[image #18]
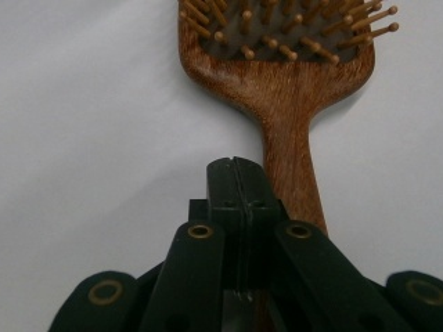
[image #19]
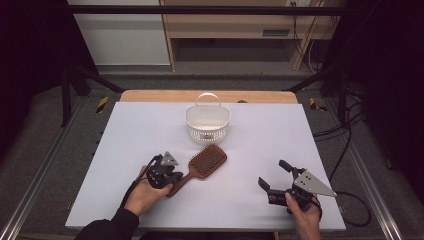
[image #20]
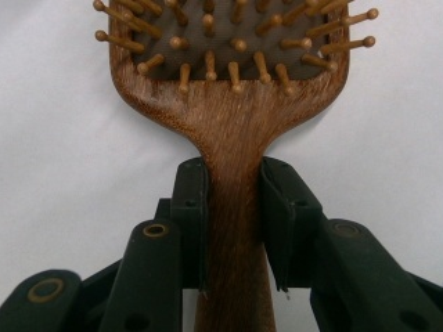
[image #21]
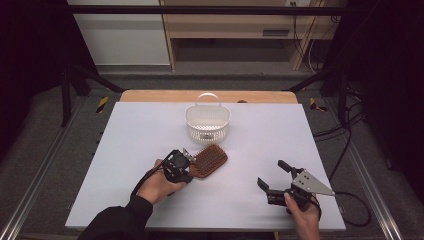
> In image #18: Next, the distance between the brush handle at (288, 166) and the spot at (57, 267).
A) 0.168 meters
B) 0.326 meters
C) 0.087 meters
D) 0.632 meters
C)
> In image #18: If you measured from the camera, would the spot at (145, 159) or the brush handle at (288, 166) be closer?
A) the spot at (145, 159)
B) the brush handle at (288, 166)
B)
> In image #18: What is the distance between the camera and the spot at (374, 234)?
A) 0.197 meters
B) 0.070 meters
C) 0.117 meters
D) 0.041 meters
C)
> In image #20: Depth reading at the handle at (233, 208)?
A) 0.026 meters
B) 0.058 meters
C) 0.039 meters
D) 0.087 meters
D)
